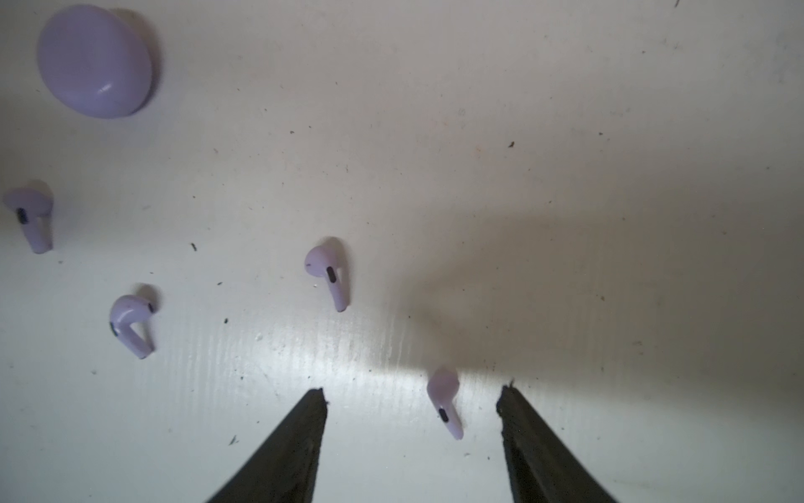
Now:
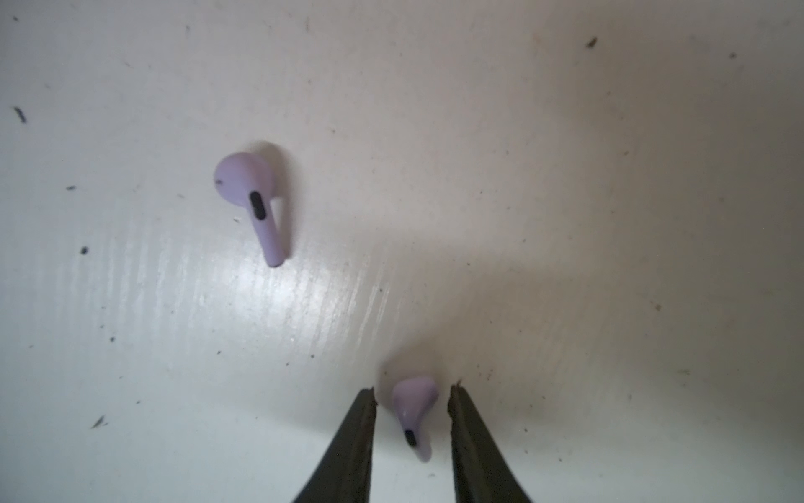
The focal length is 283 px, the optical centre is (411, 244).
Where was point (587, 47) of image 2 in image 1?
[509, 147]
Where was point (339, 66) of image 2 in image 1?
[367, 187]
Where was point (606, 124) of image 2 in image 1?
[533, 187]
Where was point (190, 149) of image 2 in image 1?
[286, 248]
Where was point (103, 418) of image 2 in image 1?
[235, 437]
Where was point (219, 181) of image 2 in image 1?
[308, 264]
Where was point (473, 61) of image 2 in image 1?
[443, 169]
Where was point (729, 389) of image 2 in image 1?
[676, 350]
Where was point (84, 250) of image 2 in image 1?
[226, 321]
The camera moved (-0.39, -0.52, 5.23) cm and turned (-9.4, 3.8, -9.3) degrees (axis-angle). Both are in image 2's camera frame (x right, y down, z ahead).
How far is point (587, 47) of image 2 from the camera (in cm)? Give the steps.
In image 1: (509, 147)
Lens distortion: small, but non-square pixels can throw off triangulation
Depth ≈ 8.5 cm
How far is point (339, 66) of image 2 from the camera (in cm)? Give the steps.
In image 1: (367, 187)
Lens distortion: small, but non-square pixels can throw off triangulation
Depth ≈ 8.3 cm
